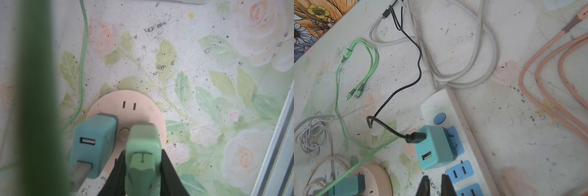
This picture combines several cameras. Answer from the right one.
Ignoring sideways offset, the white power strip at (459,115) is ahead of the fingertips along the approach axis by 0.115 m.
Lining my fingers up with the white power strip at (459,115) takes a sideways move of 0.036 m right.
